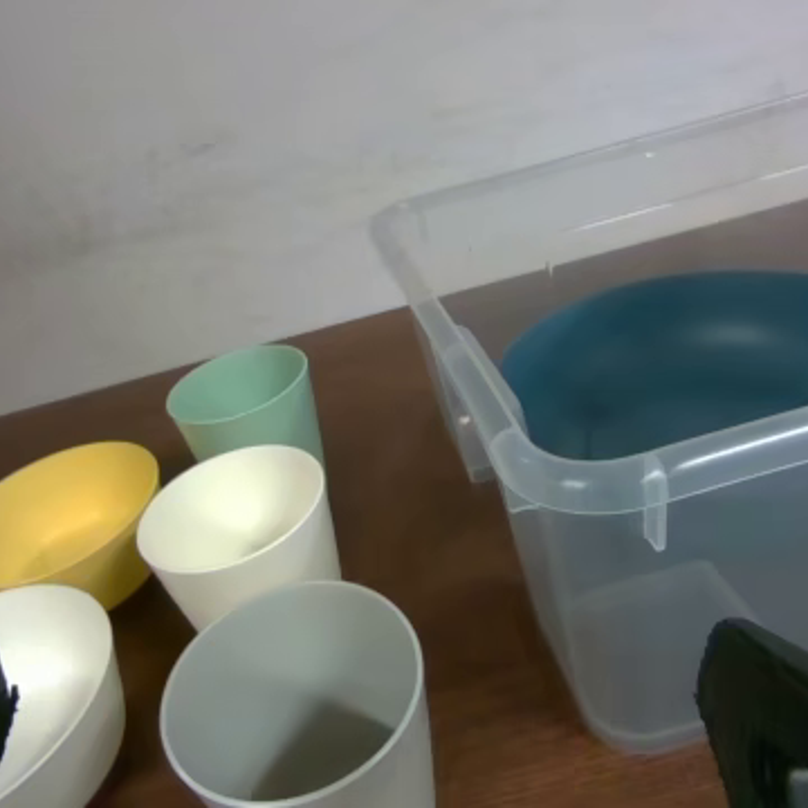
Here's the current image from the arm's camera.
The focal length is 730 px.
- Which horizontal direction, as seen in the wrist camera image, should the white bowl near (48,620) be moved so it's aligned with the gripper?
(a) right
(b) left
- a
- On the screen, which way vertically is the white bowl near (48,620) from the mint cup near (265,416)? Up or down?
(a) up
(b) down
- b
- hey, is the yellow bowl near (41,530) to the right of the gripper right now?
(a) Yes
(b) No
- b
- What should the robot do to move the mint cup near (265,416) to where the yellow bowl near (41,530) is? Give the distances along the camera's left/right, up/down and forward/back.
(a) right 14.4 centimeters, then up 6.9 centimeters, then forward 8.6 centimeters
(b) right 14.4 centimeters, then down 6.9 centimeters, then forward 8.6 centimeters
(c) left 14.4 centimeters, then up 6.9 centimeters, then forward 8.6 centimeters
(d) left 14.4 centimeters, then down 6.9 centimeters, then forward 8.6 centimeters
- d
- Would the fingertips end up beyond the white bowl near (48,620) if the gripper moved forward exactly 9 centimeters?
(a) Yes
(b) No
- b
